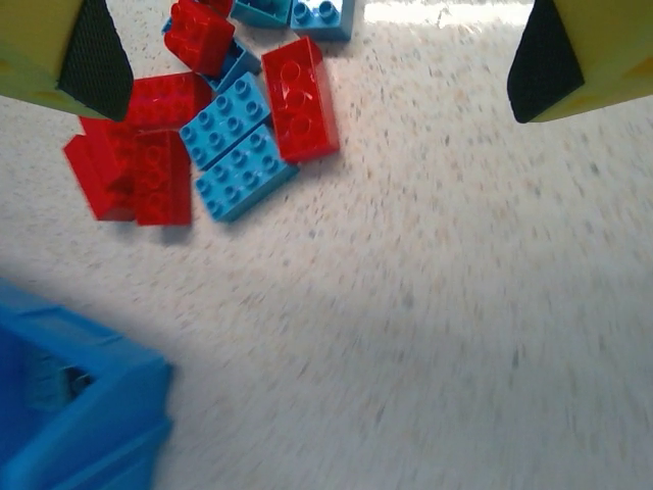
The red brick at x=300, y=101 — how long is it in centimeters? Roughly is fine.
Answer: Approximately 7 centimeters
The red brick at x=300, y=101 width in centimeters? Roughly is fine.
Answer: Approximately 4 centimeters
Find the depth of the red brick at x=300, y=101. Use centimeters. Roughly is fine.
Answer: Approximately 23 centimeters
